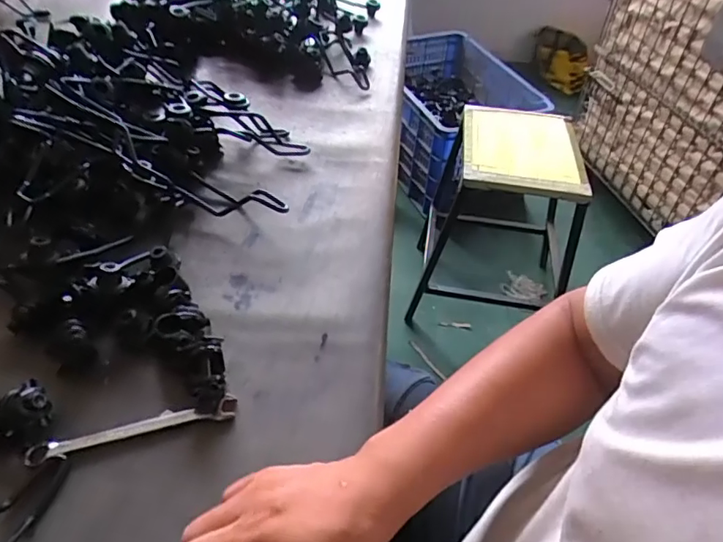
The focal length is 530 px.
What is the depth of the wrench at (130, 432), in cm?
45.9
